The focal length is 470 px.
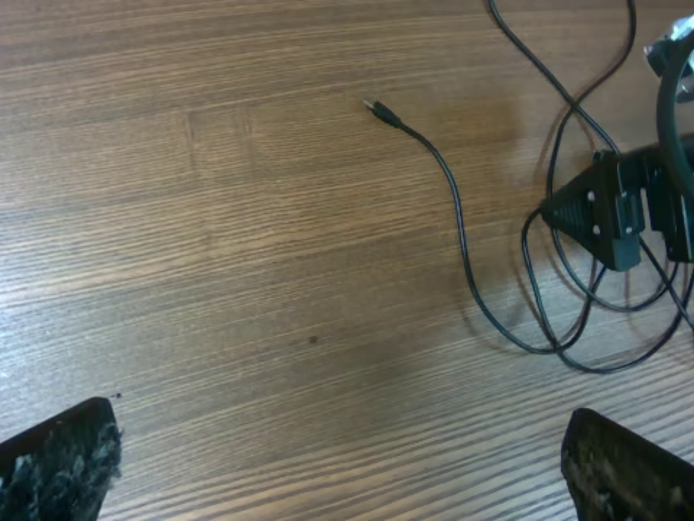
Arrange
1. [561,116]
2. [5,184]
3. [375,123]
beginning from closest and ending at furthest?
[5,184] < [375,123] < [561,116]

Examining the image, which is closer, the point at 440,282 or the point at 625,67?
the point at 440,282

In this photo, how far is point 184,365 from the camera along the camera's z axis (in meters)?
0.28

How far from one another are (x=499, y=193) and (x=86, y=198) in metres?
0.27

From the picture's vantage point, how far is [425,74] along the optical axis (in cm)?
33.8

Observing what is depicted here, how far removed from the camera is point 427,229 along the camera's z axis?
324 mm

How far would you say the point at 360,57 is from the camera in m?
0.33

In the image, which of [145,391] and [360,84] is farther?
[360,84]

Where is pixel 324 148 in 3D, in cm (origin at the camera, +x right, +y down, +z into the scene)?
(-1.5, -7.5, 31.3)

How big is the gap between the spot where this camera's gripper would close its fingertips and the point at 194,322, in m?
0.21

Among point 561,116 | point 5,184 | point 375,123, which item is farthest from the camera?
point 561,116

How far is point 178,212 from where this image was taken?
28.6cm

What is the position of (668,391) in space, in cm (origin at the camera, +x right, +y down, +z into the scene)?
(24.7, 10.0, 35.6)

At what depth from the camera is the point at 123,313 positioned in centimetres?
27.2

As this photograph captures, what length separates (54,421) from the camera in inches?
3.09

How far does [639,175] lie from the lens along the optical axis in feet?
0.85

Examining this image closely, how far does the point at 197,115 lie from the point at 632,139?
336mm

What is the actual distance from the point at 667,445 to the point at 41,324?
43.6 cm

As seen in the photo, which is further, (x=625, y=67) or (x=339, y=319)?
(x=625, y=67)

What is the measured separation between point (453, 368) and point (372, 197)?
0.13 metres

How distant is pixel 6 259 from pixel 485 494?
0.33 metres

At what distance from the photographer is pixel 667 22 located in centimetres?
40.2

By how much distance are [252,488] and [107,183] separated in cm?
20.1

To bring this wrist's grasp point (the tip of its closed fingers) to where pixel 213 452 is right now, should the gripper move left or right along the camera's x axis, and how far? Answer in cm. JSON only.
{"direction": "left", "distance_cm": 7.8}

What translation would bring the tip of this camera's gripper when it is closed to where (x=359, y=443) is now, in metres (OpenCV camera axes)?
(0.009, 0.082, 0.200)

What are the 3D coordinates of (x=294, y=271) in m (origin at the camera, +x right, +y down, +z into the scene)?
(-0.034, 0.007, 0.298)

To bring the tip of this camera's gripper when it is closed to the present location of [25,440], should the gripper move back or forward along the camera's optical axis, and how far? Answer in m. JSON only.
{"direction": "back", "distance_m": 0.024}
